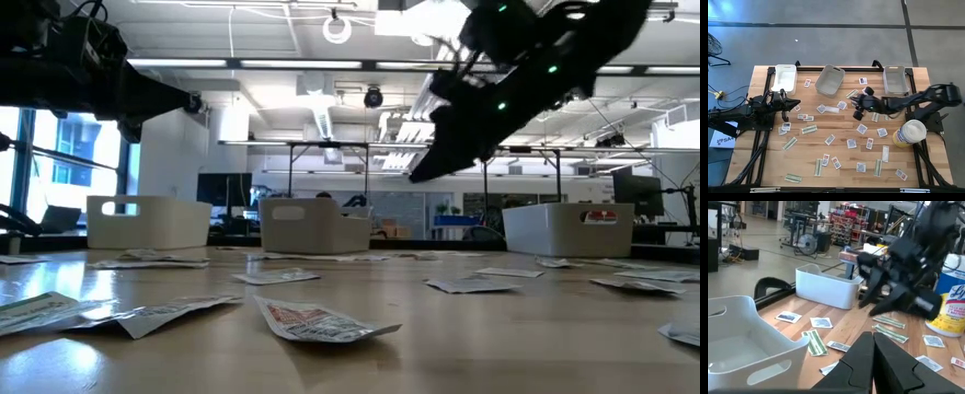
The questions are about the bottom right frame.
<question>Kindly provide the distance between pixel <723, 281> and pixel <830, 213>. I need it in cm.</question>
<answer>Around 249.9cm, point to point.</answer>
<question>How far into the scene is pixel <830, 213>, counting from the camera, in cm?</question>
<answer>Approximately 463.7cm.</answer>
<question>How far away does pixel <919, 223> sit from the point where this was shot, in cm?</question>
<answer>37.9cm from the camera.</answer>
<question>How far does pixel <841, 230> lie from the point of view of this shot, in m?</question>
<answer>Its depth is about 4.638m.</answer>
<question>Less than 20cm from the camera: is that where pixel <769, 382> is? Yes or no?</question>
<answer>No.</answer>
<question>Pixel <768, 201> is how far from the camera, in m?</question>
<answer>Roughly 5.130m from the viewpoint.</answer>
